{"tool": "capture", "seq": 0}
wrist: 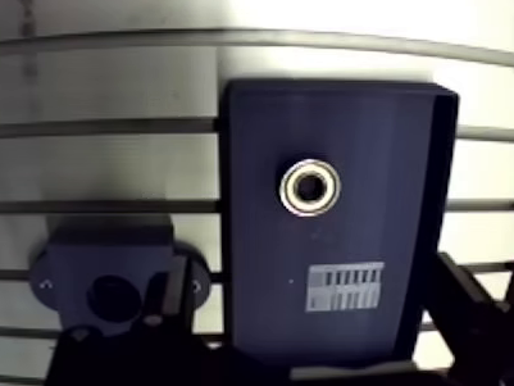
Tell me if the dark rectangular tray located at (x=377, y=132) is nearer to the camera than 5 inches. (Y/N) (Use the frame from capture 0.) N
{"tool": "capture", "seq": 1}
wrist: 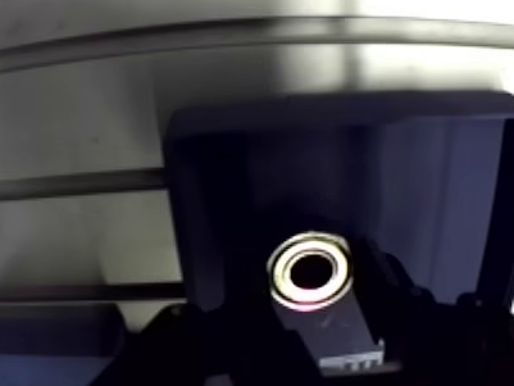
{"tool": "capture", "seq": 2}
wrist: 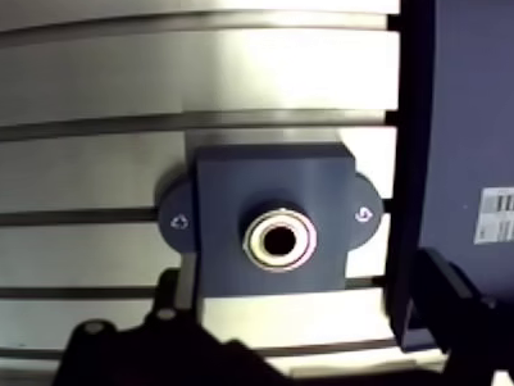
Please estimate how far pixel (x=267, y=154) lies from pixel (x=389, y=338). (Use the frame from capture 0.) The distance is about 6.6 inches.
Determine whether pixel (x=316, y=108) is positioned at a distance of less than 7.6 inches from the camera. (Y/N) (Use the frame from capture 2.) N
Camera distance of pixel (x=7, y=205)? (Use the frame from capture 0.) About 11.2 inches.
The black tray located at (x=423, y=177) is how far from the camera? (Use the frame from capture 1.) 6.9 inches or so.
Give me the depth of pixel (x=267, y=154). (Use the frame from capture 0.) 10.9 inches, roughly.
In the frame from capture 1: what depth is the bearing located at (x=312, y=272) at Its depth is about 7.0 inches.
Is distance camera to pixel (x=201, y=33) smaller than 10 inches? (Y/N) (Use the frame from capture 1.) Y
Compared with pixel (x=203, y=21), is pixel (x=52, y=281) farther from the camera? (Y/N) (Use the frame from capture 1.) Y
